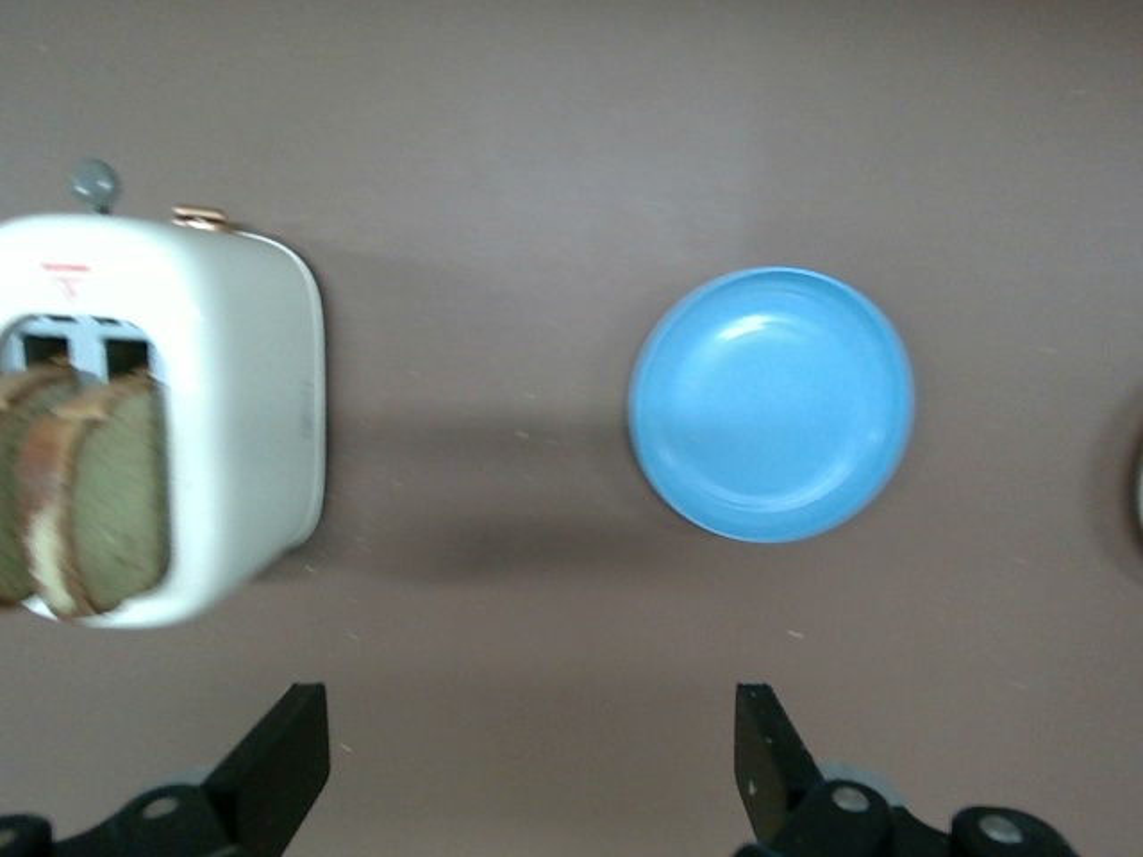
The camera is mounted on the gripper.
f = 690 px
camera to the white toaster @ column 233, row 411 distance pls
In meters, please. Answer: about 0.378 meters
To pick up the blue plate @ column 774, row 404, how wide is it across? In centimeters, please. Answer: about 20.4 centimeters
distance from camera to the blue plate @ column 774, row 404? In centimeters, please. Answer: about 51.1 centimeters
